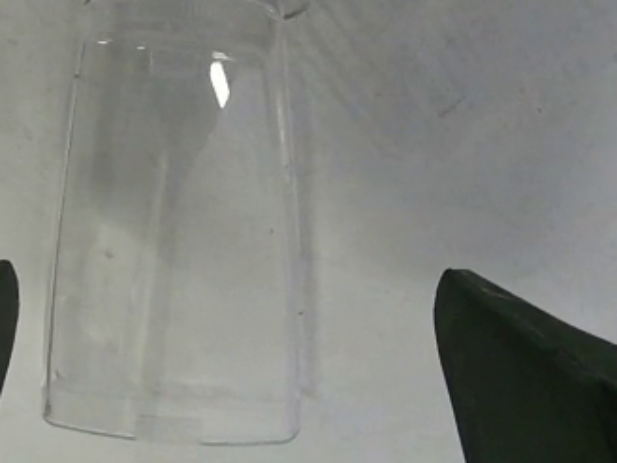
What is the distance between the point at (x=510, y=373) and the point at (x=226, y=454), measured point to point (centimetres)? 17.4
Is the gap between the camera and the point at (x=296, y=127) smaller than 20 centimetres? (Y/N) Y.
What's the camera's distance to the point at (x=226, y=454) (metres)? 0.266
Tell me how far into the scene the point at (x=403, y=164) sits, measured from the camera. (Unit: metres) 0.164
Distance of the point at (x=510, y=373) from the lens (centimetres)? 11.3
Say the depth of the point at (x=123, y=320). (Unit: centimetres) 20.5
